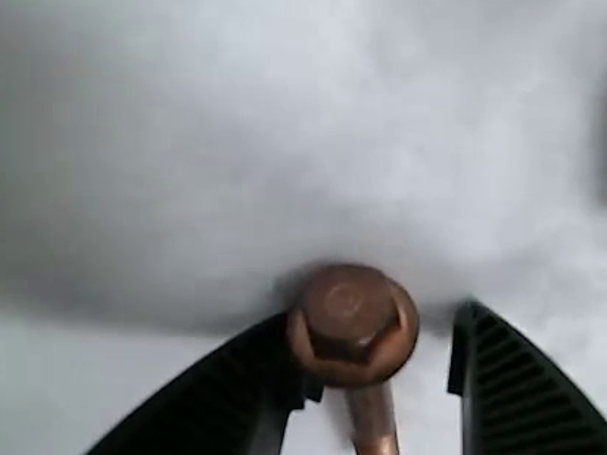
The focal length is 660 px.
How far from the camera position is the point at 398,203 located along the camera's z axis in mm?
104

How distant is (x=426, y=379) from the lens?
0.141 metres

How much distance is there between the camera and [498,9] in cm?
8.1

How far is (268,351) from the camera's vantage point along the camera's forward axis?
113mm

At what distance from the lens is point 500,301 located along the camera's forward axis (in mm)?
123

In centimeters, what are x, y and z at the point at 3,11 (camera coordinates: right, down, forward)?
(-3.5, -2.5, 8.0)

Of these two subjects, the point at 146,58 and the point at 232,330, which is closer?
the point at 146,58

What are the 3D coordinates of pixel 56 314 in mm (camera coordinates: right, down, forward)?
(-43, 15, 121)

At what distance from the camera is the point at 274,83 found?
88mm

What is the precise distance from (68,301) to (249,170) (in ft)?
0.143

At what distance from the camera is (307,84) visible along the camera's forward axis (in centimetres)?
8.8

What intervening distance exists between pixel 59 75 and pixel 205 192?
26 mm

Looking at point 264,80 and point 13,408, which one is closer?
point 264,80

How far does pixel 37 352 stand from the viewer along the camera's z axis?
0.129m

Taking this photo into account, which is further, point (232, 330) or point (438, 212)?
point (232, 330)

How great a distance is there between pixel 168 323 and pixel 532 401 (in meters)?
0.065

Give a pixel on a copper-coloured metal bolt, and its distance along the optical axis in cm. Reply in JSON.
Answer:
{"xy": [352, 321], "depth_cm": 11.0}

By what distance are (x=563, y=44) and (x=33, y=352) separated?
10.6cm
